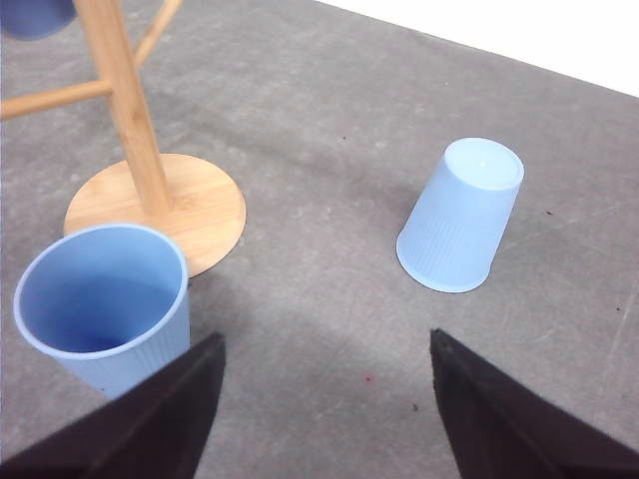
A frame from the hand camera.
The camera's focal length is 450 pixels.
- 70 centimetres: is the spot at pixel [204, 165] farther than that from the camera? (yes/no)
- no
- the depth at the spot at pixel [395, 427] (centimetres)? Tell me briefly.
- Somewhere near 30.7 centimetres.
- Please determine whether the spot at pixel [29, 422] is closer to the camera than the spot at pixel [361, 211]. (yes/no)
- yes
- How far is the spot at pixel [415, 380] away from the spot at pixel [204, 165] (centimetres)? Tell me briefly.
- 27.4 centimetres or so.
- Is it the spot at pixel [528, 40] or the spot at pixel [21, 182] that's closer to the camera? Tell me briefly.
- The spot at pixel [21, 182], it seems.
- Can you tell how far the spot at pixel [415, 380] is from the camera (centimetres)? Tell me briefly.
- That's 32.9 centimetres.
